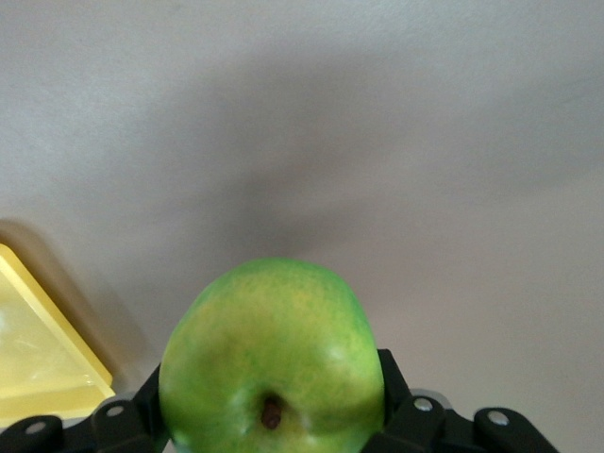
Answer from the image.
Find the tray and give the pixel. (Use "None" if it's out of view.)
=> <38, 349>
